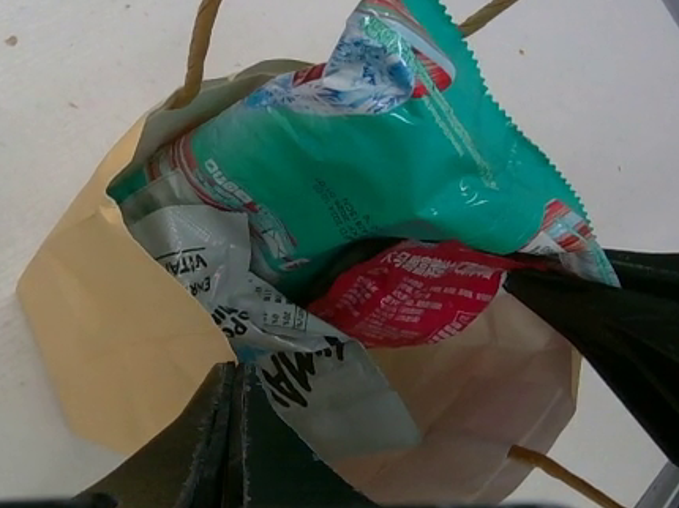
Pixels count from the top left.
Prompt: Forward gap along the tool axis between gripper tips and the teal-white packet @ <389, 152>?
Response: That'd be 0.030 metres.

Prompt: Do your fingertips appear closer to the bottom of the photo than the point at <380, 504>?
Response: No.

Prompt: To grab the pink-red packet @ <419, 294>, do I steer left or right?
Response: The answer is right.

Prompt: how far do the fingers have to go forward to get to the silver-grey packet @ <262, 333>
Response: 0.022 metres forward.

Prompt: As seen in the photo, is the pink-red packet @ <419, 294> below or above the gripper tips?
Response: The pink-red packet @ <419, 294> appears above the gripper tips in the photo.

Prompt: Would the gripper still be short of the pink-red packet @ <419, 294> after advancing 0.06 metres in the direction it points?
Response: No.

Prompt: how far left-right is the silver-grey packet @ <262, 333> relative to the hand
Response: Something like 0.006 metres right.

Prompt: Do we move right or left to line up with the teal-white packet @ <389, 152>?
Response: Right, I think.

